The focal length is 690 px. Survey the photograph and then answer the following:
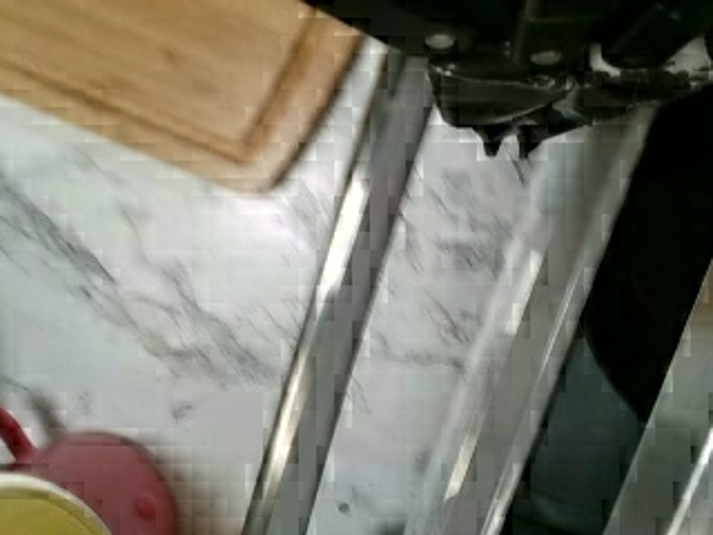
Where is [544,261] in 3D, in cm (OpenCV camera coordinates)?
(8.8, -0.3, 31.7)

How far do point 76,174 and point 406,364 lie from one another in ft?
0.69

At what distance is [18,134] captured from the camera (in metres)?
0.39

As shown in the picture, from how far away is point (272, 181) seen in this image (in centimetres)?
36.6

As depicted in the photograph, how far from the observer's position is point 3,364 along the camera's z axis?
1.322ft

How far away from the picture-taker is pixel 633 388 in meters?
0.30

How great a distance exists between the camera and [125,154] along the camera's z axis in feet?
1.25

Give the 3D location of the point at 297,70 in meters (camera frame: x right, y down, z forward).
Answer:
(-0.030, -0.100, 0.351)

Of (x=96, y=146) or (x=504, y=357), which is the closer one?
(x=504, y=357)

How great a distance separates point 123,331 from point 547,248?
0.24 meters

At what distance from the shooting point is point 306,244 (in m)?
0.38

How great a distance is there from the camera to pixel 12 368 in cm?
40.3

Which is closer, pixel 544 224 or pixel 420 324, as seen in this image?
pixel 544 224

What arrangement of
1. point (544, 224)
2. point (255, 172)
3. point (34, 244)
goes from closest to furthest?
point (544, 224) → point (255, 172) → point (34, 244)

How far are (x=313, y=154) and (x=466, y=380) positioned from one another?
14.4cm

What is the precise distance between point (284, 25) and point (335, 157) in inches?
2.80

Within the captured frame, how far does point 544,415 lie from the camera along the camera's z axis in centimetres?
33.5

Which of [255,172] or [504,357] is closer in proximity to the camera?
[504,357]

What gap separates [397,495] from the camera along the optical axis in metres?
0.39

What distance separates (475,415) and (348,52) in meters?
0.19

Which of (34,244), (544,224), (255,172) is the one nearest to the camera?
(544,224)

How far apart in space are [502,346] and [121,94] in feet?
0.76

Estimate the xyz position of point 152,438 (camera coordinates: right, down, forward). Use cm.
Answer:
(-11.5, 9.7, 39.8)
